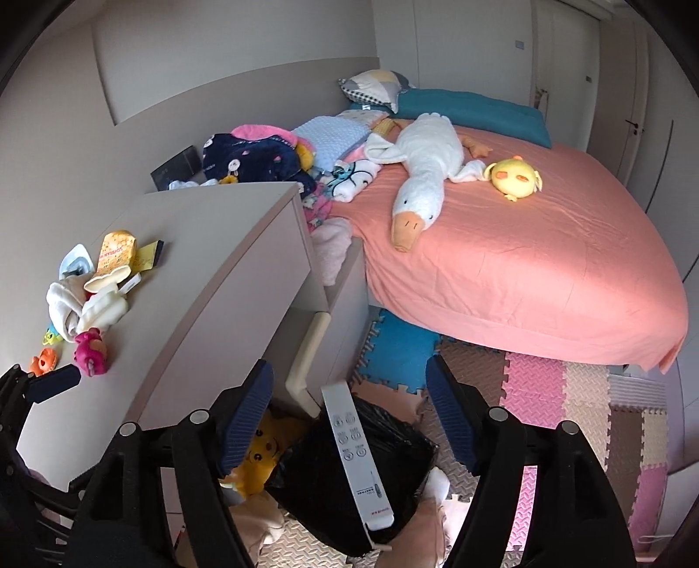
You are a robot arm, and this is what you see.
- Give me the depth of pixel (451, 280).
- 747 mm
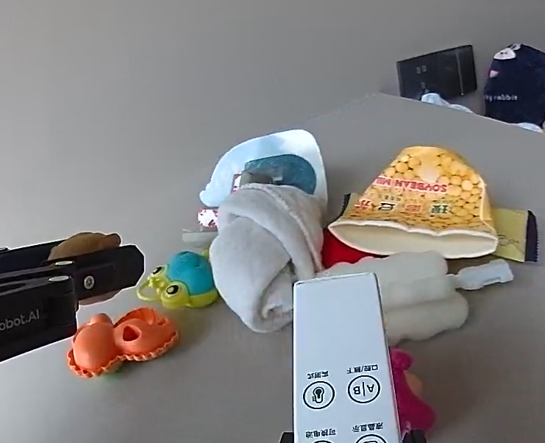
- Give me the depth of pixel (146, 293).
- 298 mm
